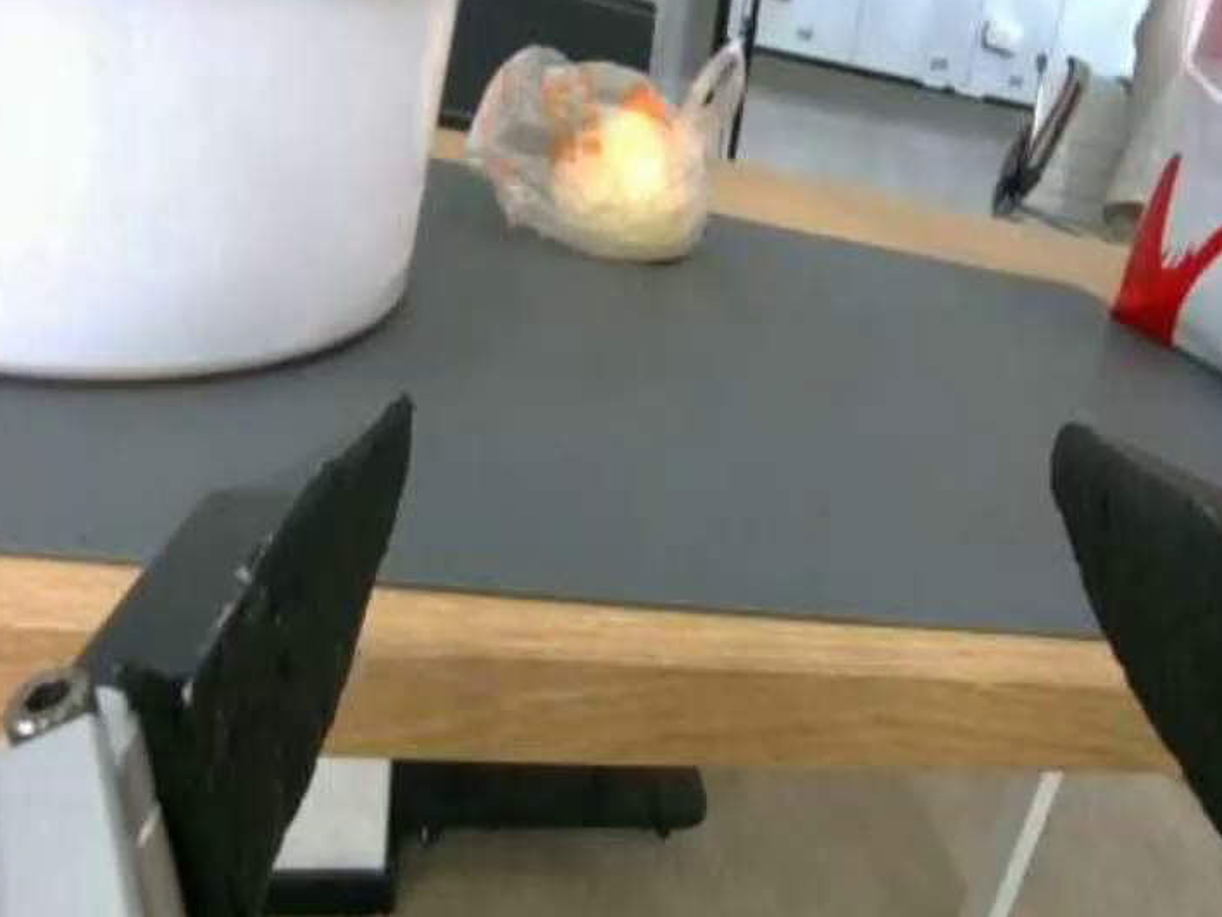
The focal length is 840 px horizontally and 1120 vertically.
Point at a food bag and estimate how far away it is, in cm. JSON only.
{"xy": [593, 161], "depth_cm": 39.8}
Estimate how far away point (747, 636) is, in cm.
20.0
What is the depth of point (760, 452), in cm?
27.9
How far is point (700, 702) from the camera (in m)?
0.193
